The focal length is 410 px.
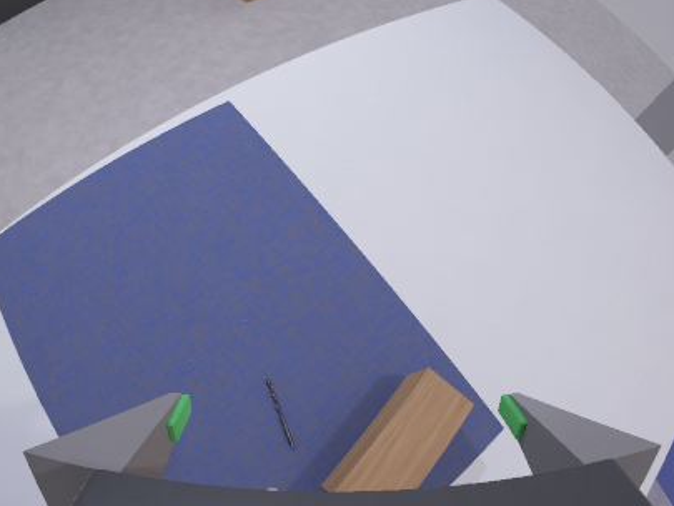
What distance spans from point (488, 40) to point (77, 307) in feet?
2.164

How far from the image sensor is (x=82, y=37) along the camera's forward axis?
157.2 cm

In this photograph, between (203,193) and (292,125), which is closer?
(203,193)

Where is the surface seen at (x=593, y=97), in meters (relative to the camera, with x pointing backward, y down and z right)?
(-0.577, -0.266, 0.438)

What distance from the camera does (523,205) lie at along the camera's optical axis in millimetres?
434

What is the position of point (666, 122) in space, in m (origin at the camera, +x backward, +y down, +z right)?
(-1.316, -0.567, 1.417)

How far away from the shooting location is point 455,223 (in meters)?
0.404

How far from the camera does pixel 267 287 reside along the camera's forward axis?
13.39 inches

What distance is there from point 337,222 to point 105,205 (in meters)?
0.219

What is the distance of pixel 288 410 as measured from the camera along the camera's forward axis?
0.302 meters

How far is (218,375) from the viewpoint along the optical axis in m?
0.303

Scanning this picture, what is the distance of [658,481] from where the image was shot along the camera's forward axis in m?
1.176

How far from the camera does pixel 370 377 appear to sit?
325 millimetres

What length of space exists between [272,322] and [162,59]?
5.574 feet

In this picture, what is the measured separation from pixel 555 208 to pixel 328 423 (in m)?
0.354
